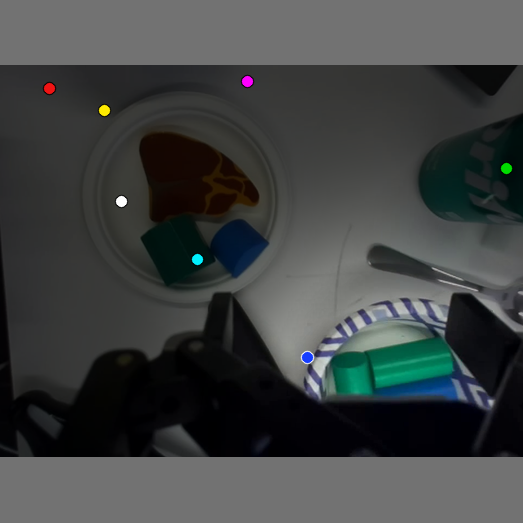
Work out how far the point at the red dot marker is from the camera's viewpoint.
The point at the red dot marker lies at roughly 28.6 cm from the camera.

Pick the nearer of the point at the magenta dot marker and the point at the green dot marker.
For the point at the magenta dot marker versus the point at the green dot marker, closer to the camera is the point at the green dot marker.

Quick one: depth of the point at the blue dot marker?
The point at the blue dot marker sits 32.6 cm from the camera.

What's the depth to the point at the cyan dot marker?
In camera coordinates, the point at the cyan dot marker has a depth of 27.5 cm.

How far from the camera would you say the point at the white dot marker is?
Along the camera's viewing axis, the point at the white dot marker is 29.7 cm out.

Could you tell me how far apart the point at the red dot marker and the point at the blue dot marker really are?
Measured point to point, the point at the red dot marker and the point at the blue dot marker are 27.9 cm apart.

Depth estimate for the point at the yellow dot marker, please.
From the lens, the point at the yellow dot marker is about 29.0 cm away.

